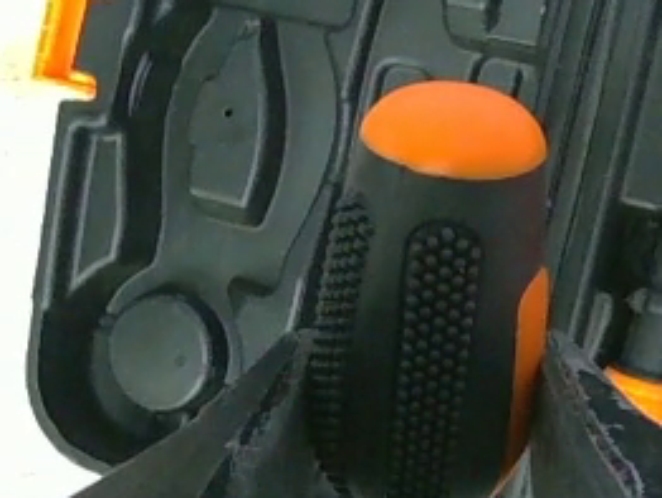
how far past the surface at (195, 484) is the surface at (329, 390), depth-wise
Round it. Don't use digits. four centimetres
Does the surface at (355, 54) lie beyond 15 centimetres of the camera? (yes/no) yes
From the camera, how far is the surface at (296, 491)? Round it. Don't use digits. twelve centimetres
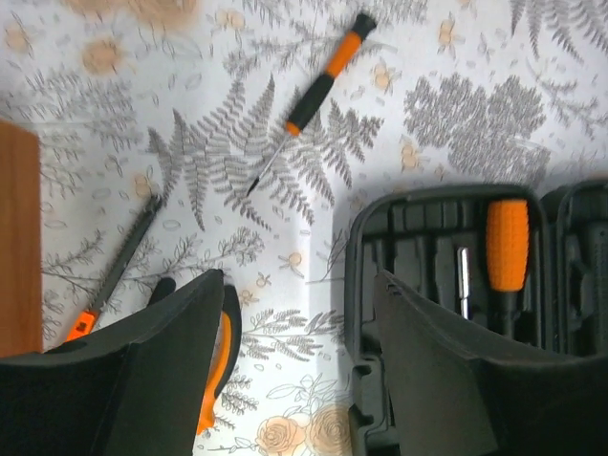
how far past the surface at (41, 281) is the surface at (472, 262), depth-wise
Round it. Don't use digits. four centimetres
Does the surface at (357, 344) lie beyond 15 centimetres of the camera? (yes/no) yes
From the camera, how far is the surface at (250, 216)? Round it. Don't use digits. twenty-five centimetres
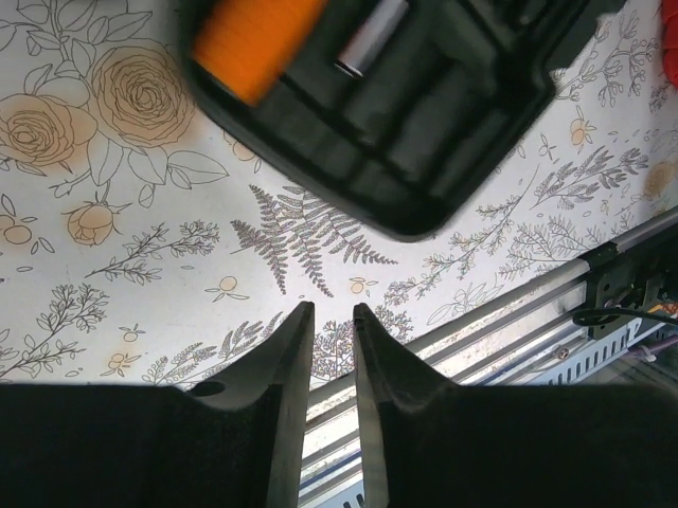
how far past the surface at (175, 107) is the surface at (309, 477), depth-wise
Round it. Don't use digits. eleven centimetres
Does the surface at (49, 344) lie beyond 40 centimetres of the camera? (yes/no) no
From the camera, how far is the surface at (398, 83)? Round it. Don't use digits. seventeen centimetres
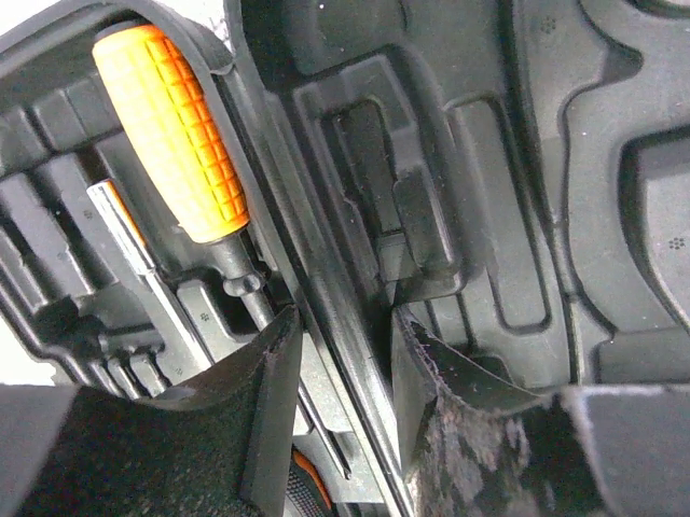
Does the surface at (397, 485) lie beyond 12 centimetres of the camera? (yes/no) yes
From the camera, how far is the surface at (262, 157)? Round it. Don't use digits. thirteen centimetres
